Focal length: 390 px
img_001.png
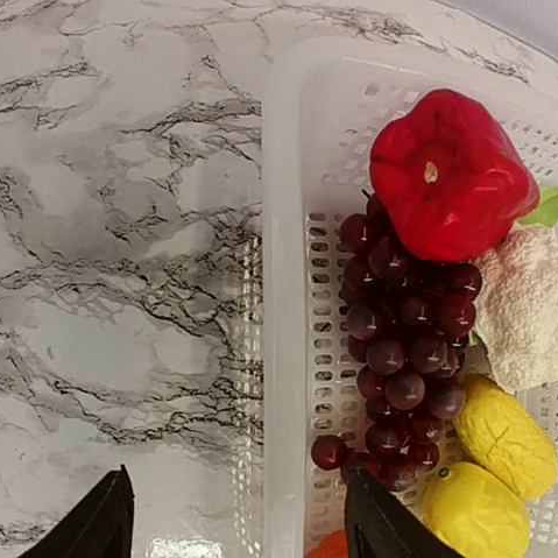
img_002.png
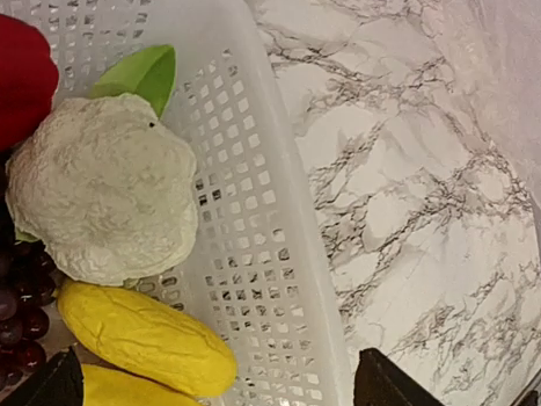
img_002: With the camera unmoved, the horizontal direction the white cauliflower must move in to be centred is right.
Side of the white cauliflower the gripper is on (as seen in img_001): left
